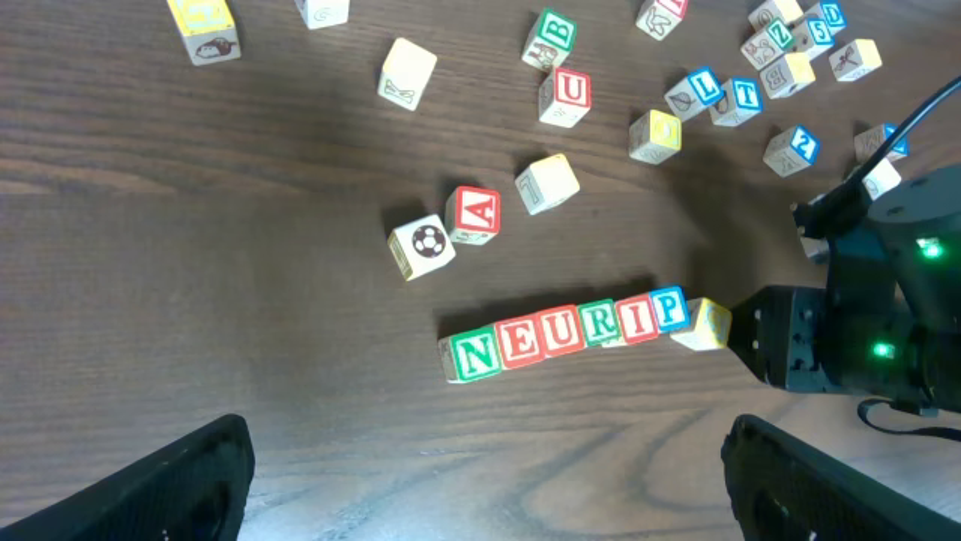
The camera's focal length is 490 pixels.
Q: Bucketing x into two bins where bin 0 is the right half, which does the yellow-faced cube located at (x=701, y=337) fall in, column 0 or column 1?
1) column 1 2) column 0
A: 2
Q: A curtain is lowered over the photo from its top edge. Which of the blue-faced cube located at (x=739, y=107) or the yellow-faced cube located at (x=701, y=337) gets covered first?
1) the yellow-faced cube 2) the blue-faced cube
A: 2
